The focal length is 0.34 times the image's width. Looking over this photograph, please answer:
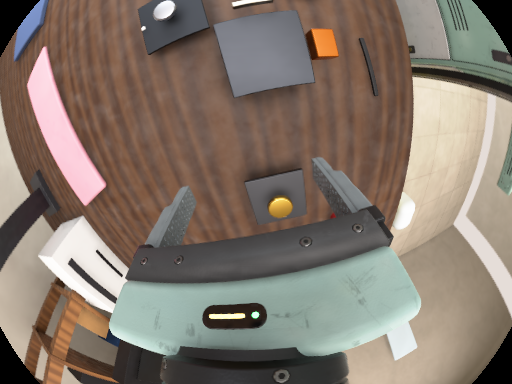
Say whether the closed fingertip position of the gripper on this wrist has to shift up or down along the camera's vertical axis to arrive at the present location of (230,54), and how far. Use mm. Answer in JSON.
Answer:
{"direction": "up", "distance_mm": 175}

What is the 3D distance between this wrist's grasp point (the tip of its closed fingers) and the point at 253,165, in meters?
0.210

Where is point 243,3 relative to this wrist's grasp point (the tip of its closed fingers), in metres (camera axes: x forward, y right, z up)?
(-0.027, -0.011, 0.228)

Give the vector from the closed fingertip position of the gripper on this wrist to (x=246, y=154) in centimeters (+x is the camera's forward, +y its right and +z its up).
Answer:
(19.1, -1.4, 6.6)

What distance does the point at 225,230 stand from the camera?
45.5cm

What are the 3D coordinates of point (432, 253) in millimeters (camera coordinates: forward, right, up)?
(1705, 2960, -1031)

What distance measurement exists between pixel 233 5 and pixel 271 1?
5.0 centimetres

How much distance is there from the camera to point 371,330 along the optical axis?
0.027 metres

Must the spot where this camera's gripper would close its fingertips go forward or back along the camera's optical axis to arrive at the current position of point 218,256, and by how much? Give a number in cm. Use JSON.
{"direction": "back", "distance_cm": 9.1}

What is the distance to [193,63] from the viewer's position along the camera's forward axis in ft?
0.788

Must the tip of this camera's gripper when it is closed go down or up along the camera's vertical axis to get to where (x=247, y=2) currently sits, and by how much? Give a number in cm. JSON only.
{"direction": "up", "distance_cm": 22.9}

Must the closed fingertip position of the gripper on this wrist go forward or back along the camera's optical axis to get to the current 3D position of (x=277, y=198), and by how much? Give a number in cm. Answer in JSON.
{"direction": "forward", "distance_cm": 18.1}

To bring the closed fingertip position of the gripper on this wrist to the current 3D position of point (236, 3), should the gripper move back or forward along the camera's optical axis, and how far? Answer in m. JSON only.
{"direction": "back", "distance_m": 0.027}

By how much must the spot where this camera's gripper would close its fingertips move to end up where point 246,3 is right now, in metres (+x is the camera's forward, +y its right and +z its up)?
(-0.026, -0.007, 0.228)

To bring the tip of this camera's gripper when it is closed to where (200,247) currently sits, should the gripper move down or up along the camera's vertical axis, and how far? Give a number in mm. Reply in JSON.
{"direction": "down", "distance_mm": 32}

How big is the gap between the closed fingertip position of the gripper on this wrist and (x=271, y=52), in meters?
0.182

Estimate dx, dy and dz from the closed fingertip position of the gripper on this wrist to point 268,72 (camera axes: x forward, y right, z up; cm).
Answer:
(4.5, 2.2, 15.3)

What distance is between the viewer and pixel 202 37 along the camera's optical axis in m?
0.213
